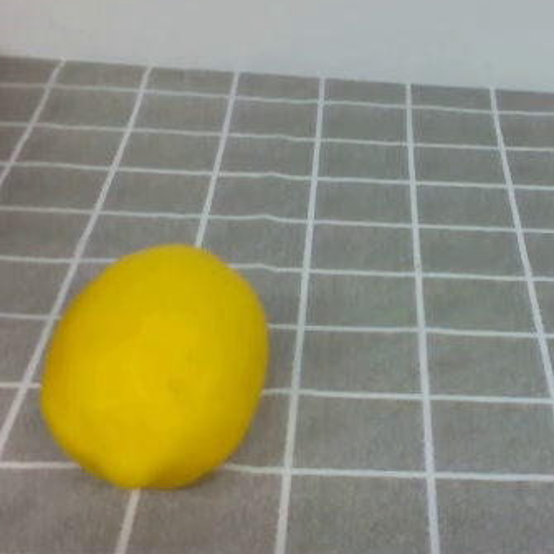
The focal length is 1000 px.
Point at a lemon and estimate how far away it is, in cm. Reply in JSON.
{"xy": [156, 364], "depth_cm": 25.5}
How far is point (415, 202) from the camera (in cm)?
38.2
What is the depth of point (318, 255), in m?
0.351
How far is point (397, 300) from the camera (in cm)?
33.8
